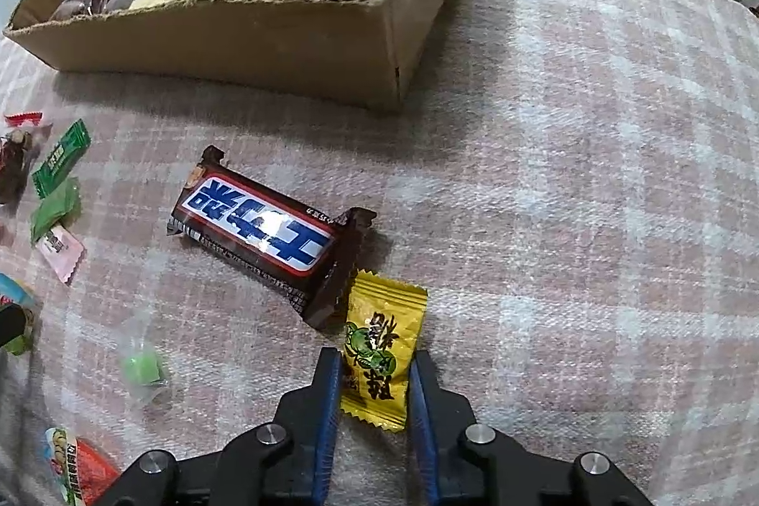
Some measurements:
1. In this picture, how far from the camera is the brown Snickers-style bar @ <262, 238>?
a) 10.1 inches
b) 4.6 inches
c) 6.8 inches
b
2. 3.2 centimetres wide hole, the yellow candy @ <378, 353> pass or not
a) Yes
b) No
a
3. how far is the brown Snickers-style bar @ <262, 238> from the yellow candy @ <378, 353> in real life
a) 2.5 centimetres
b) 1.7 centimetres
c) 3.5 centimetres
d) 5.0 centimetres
d
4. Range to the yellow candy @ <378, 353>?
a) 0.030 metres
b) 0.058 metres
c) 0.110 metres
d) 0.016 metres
c
